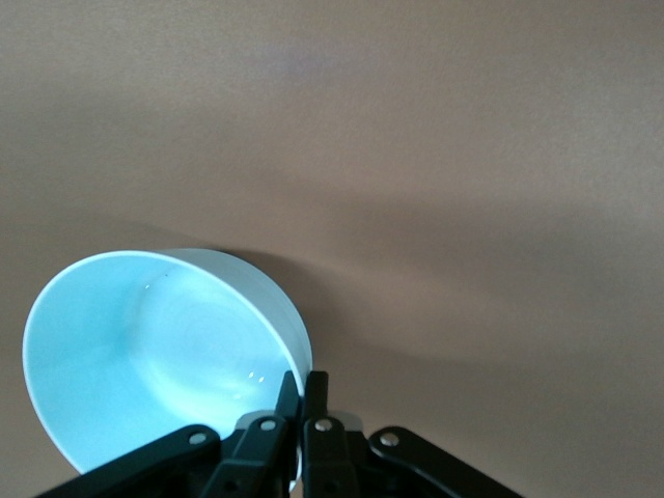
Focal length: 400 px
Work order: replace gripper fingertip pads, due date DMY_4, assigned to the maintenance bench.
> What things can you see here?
A pale blue cup or bowl and a black gripper with metal screws.
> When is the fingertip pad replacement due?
DMY_4
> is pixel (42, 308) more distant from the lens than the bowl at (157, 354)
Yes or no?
No
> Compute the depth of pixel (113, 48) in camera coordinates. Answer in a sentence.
Its depth is about 17.2 centimetres.
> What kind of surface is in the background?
A plain brownish-beige surface
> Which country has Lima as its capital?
Peru
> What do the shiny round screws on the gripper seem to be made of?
Metal
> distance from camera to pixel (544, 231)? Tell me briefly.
Looks like 17.9 centimetres.
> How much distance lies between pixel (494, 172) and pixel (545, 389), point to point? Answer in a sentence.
The distance is about 11.3 centimetres.
